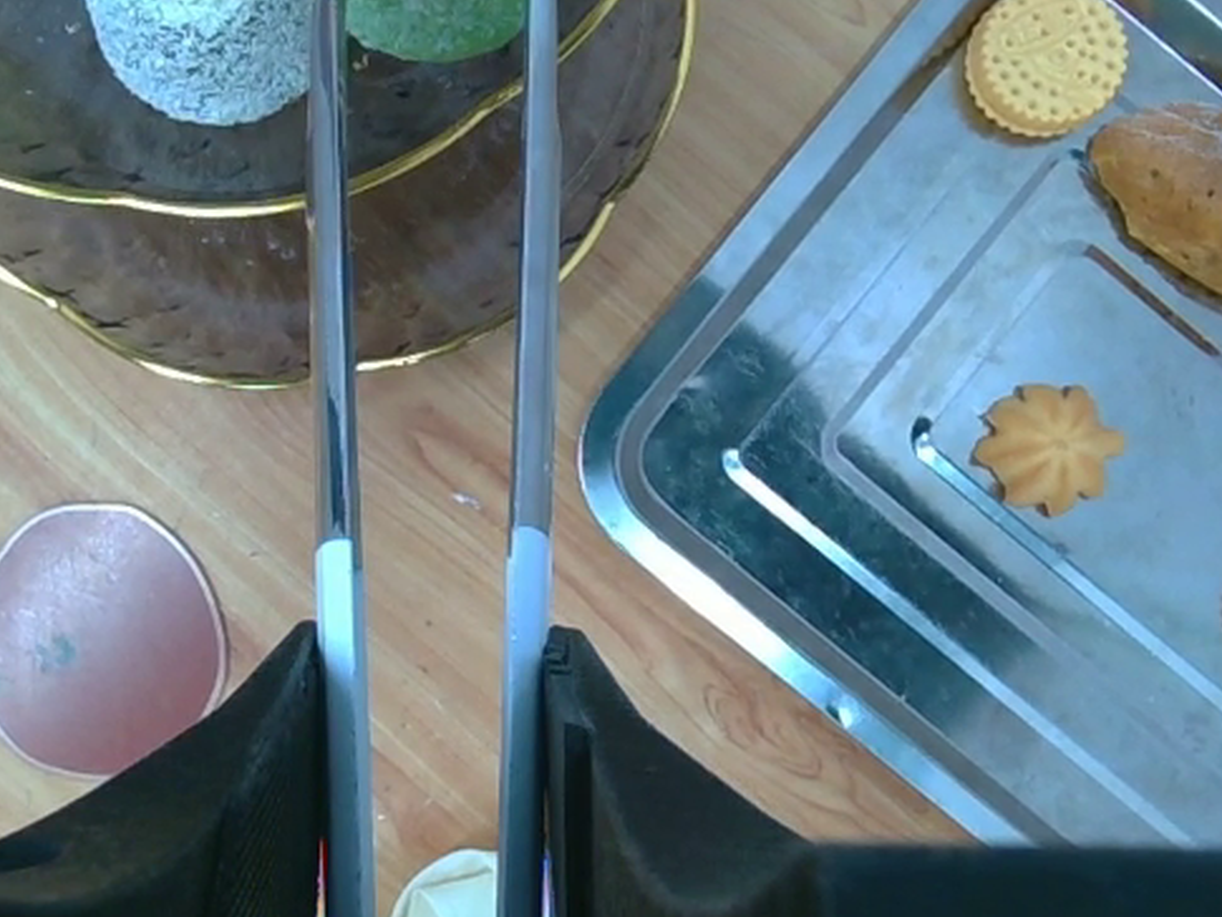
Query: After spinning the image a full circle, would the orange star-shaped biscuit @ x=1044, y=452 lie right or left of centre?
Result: right
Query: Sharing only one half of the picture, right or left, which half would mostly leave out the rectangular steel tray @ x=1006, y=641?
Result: left
